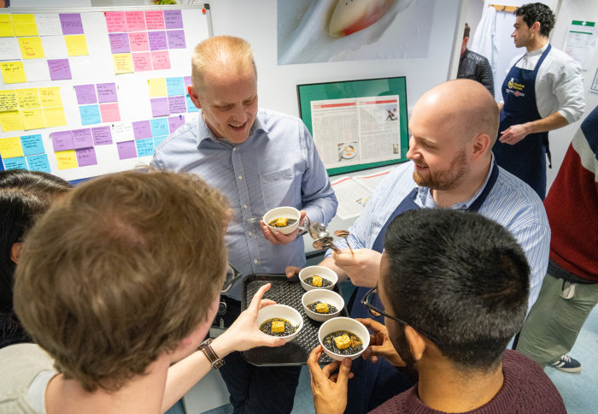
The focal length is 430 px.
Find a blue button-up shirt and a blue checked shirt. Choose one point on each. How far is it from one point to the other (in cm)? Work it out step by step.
Blue button-up shirt: at (255, 182), depth ≈ 113.8 cm
Blue checked shirt: at (495, 207), depth ≈ 98.3 cm
Offset in the image plane ≈ 57.1 cm
Depth offset = 113.8 − 98.3 = 15.5 cm
Total distance = √(offset in the image plane² + depth offset²) = √(57.1² + 15.5²) = 59.2 cm
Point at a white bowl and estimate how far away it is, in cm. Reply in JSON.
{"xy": [345, 327], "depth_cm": 95.6}
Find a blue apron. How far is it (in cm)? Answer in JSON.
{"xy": [516, 115], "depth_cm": 218.5}
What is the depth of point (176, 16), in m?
1.358
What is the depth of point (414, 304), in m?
0.652
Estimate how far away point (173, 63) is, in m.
1.402
